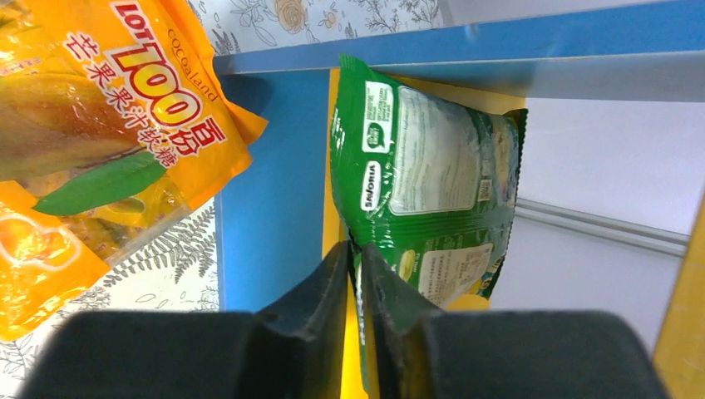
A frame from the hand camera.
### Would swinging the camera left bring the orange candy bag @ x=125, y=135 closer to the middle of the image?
Yes.

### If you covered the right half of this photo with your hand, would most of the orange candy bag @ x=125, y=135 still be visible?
Yes.

